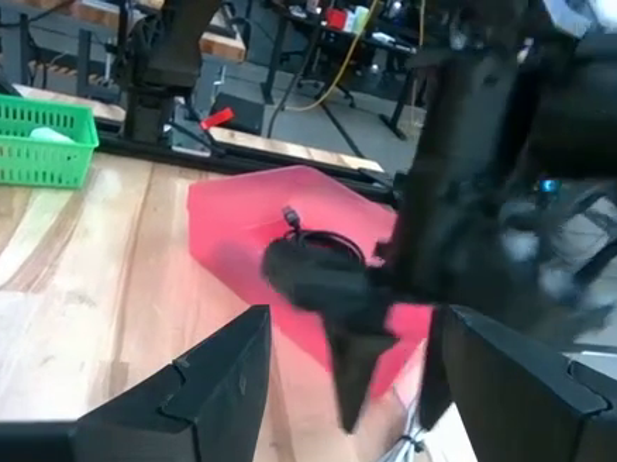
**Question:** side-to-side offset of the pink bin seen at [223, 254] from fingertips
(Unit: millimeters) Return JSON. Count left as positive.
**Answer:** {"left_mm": 101}

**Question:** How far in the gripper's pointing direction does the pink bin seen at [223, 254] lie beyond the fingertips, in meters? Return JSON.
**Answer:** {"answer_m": 0.287}

